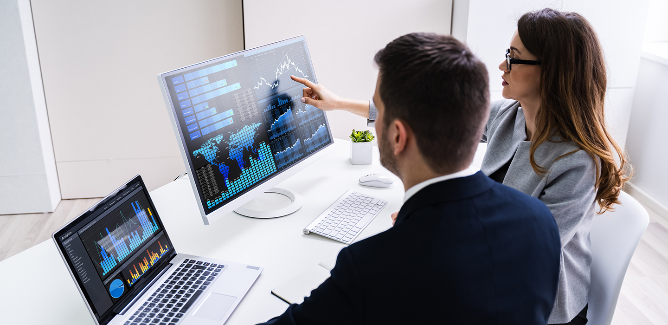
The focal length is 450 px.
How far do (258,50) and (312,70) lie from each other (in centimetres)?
24

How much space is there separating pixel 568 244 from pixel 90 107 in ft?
9.15

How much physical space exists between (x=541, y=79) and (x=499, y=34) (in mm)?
1420

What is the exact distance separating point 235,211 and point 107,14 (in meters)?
1.99

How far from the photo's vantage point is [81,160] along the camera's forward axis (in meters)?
2.98

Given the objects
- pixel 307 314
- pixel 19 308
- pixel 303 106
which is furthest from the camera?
pixel 303 106

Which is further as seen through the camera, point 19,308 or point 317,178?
point 317,178

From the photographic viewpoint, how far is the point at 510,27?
8.21 ft

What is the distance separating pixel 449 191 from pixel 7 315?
3.04ft

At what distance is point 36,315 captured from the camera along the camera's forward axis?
3.07 ft

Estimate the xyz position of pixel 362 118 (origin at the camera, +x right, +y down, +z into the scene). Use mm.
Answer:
(178, -280, 2871)

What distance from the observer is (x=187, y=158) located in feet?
3.66

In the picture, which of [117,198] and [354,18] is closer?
[117,198]

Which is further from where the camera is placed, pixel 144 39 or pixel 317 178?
pixel 144 39

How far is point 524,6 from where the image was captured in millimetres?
2471

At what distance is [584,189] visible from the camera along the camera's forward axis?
1131 mm

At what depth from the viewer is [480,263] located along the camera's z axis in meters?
0.68

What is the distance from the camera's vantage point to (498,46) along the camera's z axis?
2.54 meters

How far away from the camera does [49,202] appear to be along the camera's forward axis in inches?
113

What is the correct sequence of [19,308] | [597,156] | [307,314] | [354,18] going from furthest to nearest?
[354,18] > [597,156] > [19,308] > [307,314]

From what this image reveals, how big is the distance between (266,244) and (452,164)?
2.02 ft

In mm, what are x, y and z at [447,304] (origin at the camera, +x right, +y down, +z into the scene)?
(167, 208, 665)

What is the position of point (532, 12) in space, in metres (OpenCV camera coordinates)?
(0.56, -0.42, 1.27)
